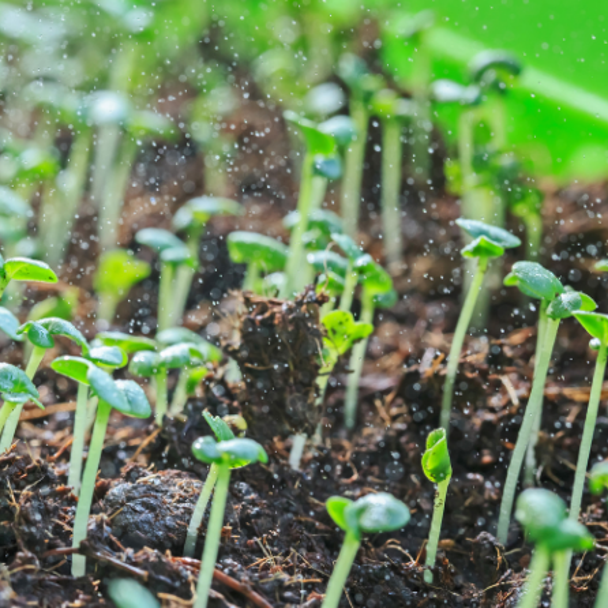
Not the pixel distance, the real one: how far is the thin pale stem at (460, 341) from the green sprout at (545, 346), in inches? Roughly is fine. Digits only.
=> 1
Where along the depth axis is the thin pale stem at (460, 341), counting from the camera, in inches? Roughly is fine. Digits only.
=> 10
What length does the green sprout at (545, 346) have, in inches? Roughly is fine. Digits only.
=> 2
